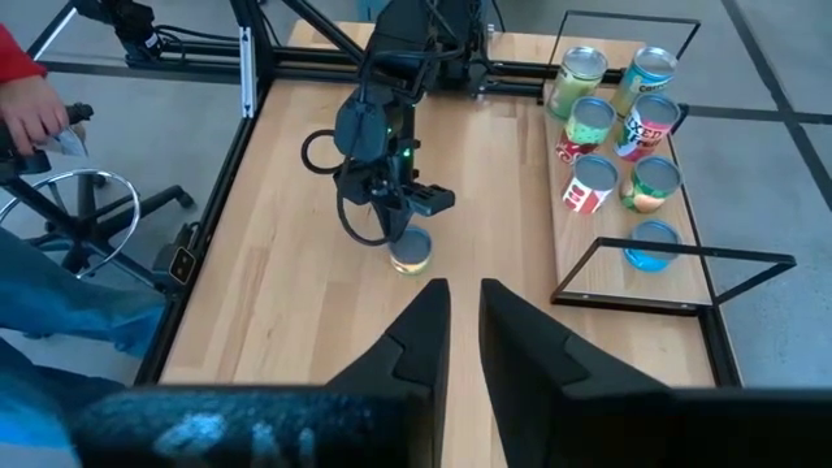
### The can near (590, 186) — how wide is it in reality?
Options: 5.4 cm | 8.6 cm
5.4 cm

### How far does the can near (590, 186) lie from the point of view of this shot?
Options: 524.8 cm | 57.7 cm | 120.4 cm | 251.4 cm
57.7 cm

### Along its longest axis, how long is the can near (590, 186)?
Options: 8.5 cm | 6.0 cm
8.5 cm

